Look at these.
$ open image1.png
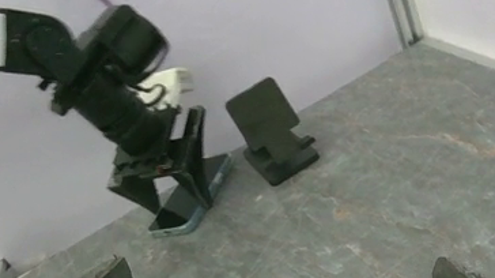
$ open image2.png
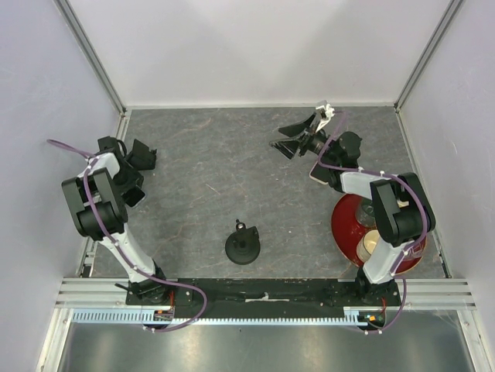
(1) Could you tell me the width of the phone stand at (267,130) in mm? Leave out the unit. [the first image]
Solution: 71
